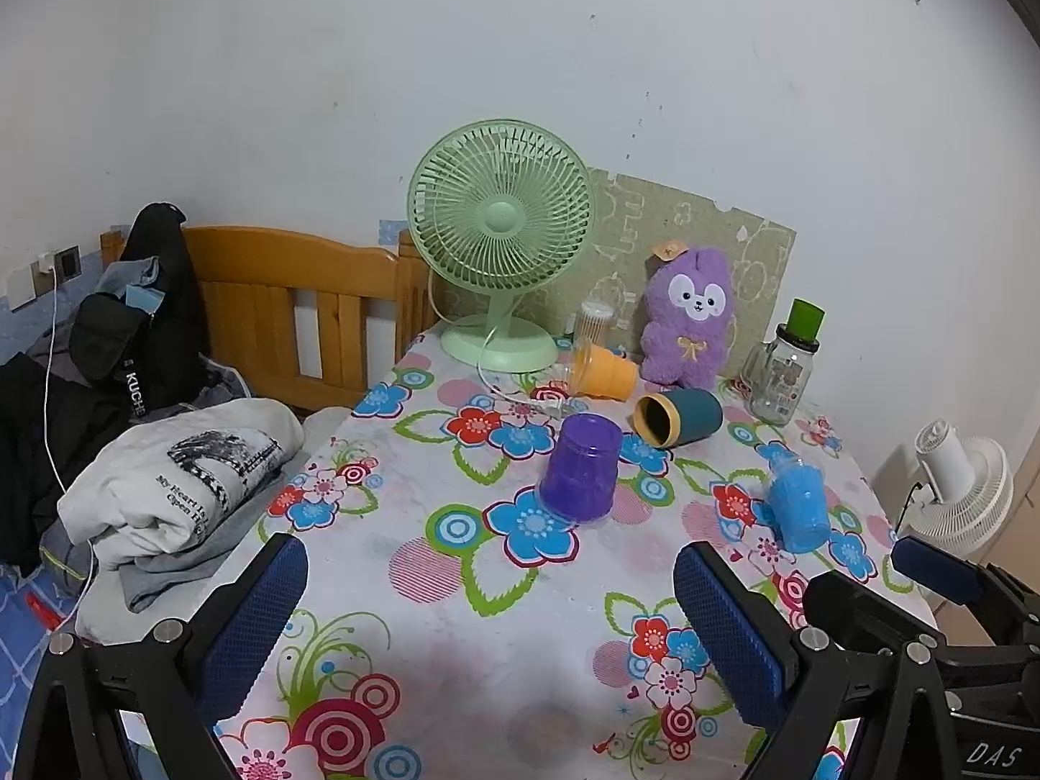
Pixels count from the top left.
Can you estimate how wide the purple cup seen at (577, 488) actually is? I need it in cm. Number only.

5.9

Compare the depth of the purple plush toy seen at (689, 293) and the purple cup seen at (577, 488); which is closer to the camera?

purple cup

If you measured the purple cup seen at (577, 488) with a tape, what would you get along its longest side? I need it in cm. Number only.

9.1

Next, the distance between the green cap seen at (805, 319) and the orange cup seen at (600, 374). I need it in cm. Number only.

31.6

